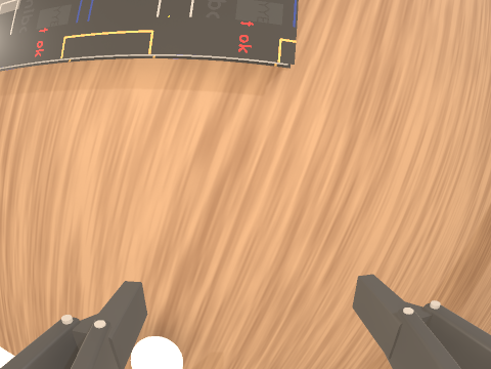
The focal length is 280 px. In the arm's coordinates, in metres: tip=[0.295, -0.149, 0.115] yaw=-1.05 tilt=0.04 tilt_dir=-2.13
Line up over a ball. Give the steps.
Ball: at (155, 354)
Going straight down, the gripper lands at: (244, 254)
Error right in the image ≈ -0.063 m
Error up in the image ≈ -0.065 m
Image right, in the arm's axes = (cos(yaw), sin(yaw)) = (cos(-1.05), sin(-1.05)) = (0.498, -0.867)
Image up, in the arm's axes = (-sin(yaw), cos(yaw)) = (0.867, 0.498)
Move = error right × image right + error up × image up = -0.063 × (0.498, -0.867) + (-0.065) × (0.867, 0.498) = (-0.088, 0.022) m
New position = tip + move = (0.295, -0.149) + (-0.088, 0.022) = (0.207, -0.127) m
Distance to move = √((-0.088)² + 0.022²) = 0.091 m
Lined up before the move (within 0.02 m)? 0.091 ≥ 0.02, so no
